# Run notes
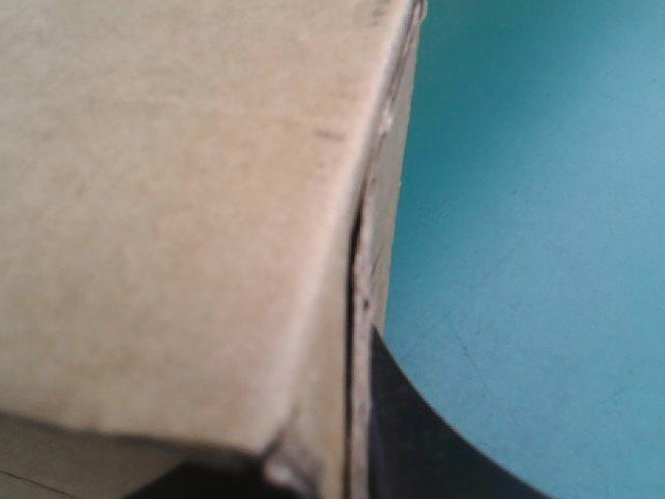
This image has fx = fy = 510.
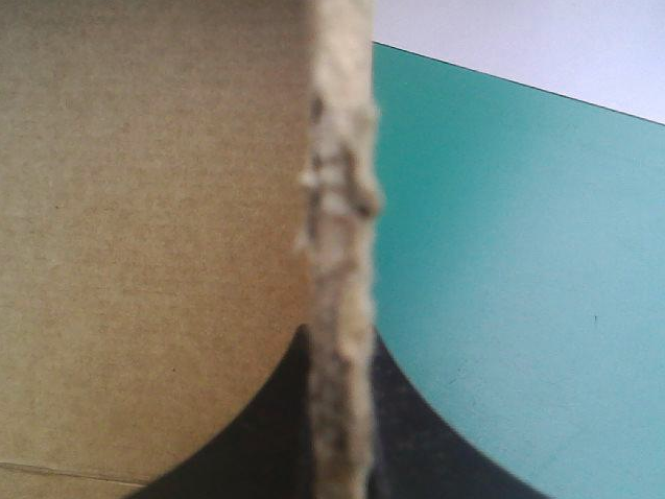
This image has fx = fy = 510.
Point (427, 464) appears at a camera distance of 6.9 cm.
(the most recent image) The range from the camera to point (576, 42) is 55.7 cm.
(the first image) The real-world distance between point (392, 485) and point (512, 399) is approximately 20.4 cm.
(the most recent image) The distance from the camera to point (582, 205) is 47.0 cm.
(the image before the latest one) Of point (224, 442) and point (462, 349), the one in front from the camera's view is point (224, 442).
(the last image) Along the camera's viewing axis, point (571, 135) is 50.6 cm out.
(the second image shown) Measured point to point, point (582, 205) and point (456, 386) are 20.2 cm apart.
